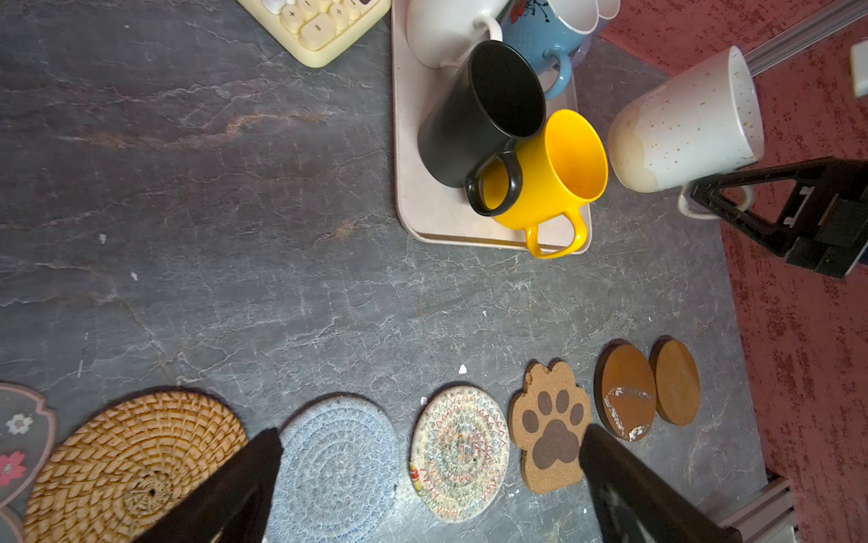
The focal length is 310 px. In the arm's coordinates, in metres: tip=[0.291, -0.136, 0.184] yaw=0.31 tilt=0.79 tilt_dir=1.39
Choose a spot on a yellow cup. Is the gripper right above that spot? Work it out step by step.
Yellow cup: at (562, 159)
Where the gripper would land: (334, 380)
Gap right in the image ≈ 0.206 m
Gap up in the image ≈ 0.201 m
Image right, in the arm's axes = (cos(yaw), sin(yaw)) = (cos(0.31), sin(0.31)) = (0.952, 0.305)
Image up, in the arm's axes = (-sin(yaw), cos(yaw)) = (-0.305, 0.952)
Move = gap right * image right + gap up * image up = 0.206 * (0.952, 0.305) + 0.201 * (-0.305, 0.952) = (0.135, 0.254) m
Target = tip + move = (0.291, -0.136) + (0.135, 0.254) = (0.426, 0.118) m
Length of the move = sqrt(0.135^2 + 0.254^2) = 0.288 m
Lined up (within 0.02 m)? 0.288 >= 0.02, so no
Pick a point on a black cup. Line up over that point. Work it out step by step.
Black cup: at (489, 97)
Where the gripper would land: (334, 380)
Gap right in the image ≈ 0.122 m
Gap up in the image ≈ 0.247 m
Image right, in the arm's axes = (cos(yaw), sin(yaw)) = (cos(0.31), sin(0.31)) = (0.952, 0.305)
Image up, in the arm's axes = (-sin(yaw), cos(yaw)) = (-0.305, 0.952)
Move = gap right * image right + gap up * image up = 0.122 * (0.952, 0.305) + 0.247 * (-0.305, 0.952) = (0.041, 0.272) m
Target = tip + move = (0.291, -0.136) + (0.041, 0.272) = (0.332, 0.136) m
Length of the move = sqrt(0.041^2 + 0.272^2) = 0.275 m
Lined up to begin with (within 0.02 m)? 0.275 >= 0.02, so no
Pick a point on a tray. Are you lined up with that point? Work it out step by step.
Tray: at (438, 217)
Where the gripper would land: (334, 380)
Gap right in the image ≈ 0.093 m
Gap up in the image ≈ 0.144 m
Image right, in the arm's axes = (cos(yaw), sin(yaw)) = (cos(0.31), sin(0.31)) = (0.952, 0.305)
Image up, in the arm's axes = (-sin(yaw), cos(yaw)) = (-0.305, 0.952)
Move = gap right * image right + gap up * image up = 0.093 * (0.952, 0.305) + 0.144 * (-0.305, 0.952) = (0.045, 0.165) m
Target = tip + move = (0.291, -0.136) + (0.045, 0.165) = (0.336, 0.029) m
Length of the move = sqrt(0.045^2 + 0.165^2) = 0.171 m
Lined up (within 0.02 m)? 0.171 >= 0.02, so no
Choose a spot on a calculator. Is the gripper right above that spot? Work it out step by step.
Calculator: at (314, 27)
Where the gripper would land: (334, 380)
Gap right in the image ≈ -0.038 m
Gap up in the image ≈ 0.278 m
Image right, in the arm's axes = (cos(yaw), sin(yaw)) = (cos(0.31), sin(0.31)) = (0.952, 0.305)
Image up, in the arm's axes = (-sin(yaw), cos(yaw)) = (-0.305, 0.952)
Move = gap right * image right + gap up * image up = -0.038 * (0.952, 0.305) + 0.278 * (-0.305, 0.952) = (-0.121, 0.253) m
Target = tip + move = (0.291, -0.136) + (-0.121, 0.253) = (0.170, 0.117) m
Length of the move = sqrt((-0.121)^2 + 0.253^2) = 0.280 m
Lined up (within 0.02 m)? 0.280 >= 0.02, so no
